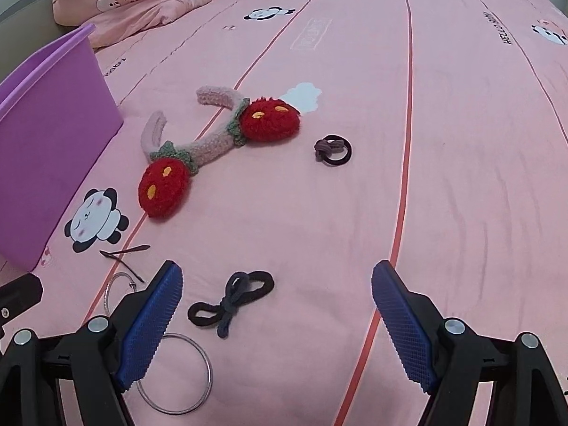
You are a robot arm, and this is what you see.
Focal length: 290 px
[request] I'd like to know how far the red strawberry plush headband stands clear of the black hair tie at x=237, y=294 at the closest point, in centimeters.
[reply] 9.6 cm
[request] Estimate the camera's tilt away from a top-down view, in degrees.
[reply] 34°
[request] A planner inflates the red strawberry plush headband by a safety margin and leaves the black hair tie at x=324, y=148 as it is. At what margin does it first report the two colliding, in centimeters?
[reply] 3.0 cm
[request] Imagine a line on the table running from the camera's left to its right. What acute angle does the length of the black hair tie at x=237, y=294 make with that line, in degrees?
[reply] 34°
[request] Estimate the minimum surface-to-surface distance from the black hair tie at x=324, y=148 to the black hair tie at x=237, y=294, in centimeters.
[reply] 12.7 cm
